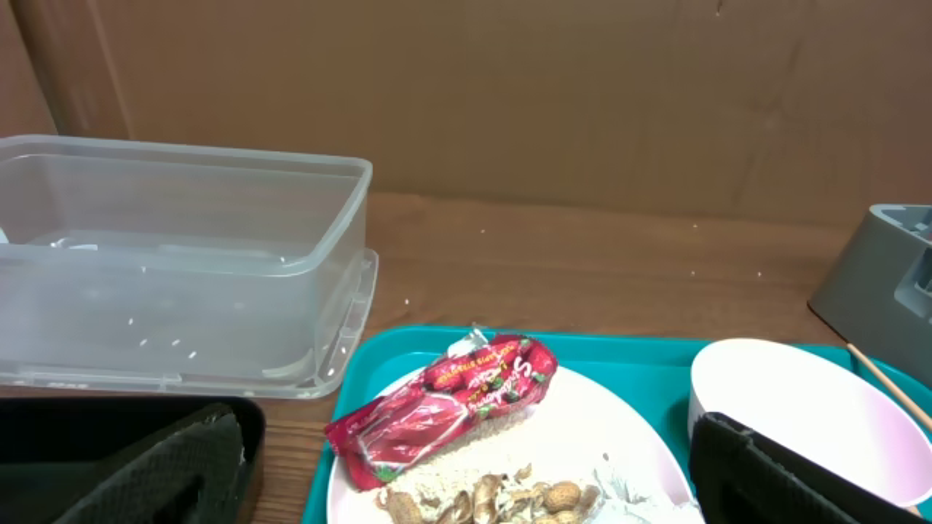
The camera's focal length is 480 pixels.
Question: In which lateral direction, left or right, does the white plate located at [616, 434] sit relative to the gripper?
Answer: To line up with the white plate located at [616, 434], the gripper must shift right.

Question: Lateral shift needed to align the end effector with the red wrapper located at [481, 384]?
Answer: For the fingers to line up with the red wrapper, the hand should shift 9 millimeters right.

Question: How much further along its pointing direction must the tool tip go to reach the level of the red wrapper?
Answer: The fingertips would draw level with the red wrapper after a forward move of 150 millimeters.

Question: How far above or below the gripper's pointing line does the white plate located at [616, 434] sit in the in-hand camera?
Answer: In the eye-in-hand camera, the up/down gap between the gripper's aim and the white plate located at [616, 434] is 146 millimeters down.

Question: Guess how far the white plate located at [616, 434] is from the lens.
Answer: Seen from the camera, the white plate located at [616, 434] lies at a depth of 285 millimeters.

